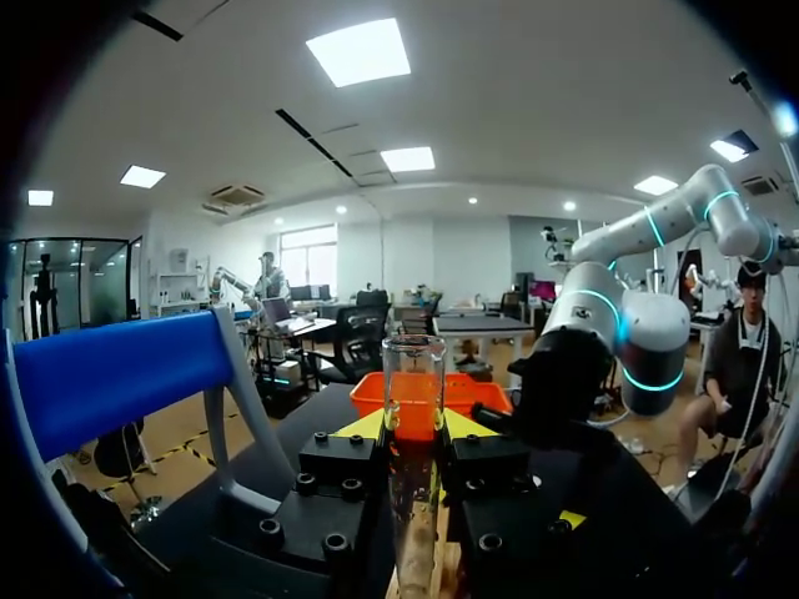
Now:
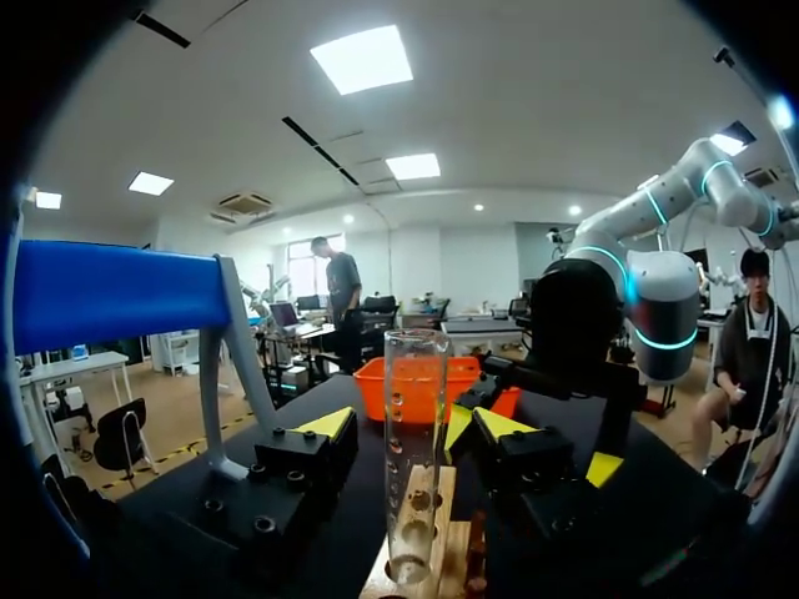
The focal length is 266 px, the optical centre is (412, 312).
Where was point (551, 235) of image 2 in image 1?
[545, 233]
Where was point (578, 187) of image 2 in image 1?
[575, 184]
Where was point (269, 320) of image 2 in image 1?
[261, 314]
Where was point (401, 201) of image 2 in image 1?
[395, 193]
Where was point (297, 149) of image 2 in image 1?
[290, 141]
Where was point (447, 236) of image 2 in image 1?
[440, 228]
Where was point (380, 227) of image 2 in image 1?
[373, 218]
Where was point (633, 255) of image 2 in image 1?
[628, 296]
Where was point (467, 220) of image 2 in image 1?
[461, 212]
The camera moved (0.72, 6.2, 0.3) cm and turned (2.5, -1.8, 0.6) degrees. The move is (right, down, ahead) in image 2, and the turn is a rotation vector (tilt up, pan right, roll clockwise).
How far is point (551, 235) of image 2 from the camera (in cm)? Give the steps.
Match in image 1: (545, 233)
Lens distortion: too large to triangulate
Depth ≈ 202.2 cm
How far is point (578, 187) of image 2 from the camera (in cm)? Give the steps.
Match in image 1: (575, 184)
Lens distortion: too large to triangulate
Depth ≈ 319.9 cm
